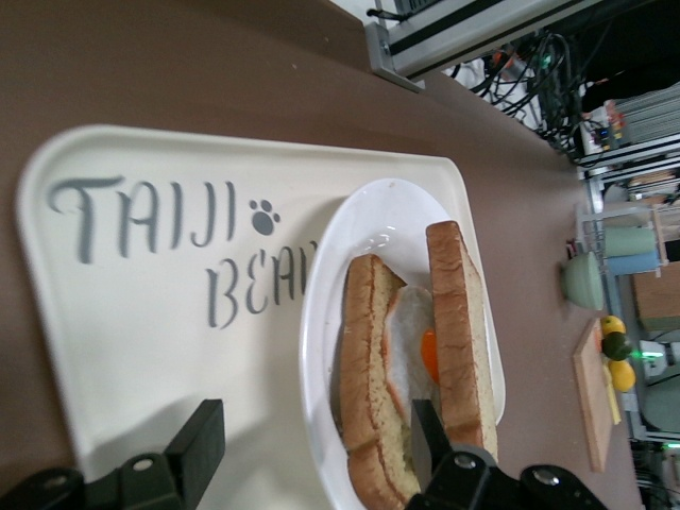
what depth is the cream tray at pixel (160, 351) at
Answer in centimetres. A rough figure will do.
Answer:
16 cm
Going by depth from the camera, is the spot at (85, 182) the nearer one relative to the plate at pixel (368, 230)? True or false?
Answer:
true
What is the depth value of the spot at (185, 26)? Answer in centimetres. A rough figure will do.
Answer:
20 cm
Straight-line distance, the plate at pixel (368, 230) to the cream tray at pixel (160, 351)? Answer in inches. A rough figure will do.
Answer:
6 in
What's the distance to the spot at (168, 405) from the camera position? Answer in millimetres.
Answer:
162 mm
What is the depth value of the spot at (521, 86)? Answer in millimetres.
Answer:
784 mm
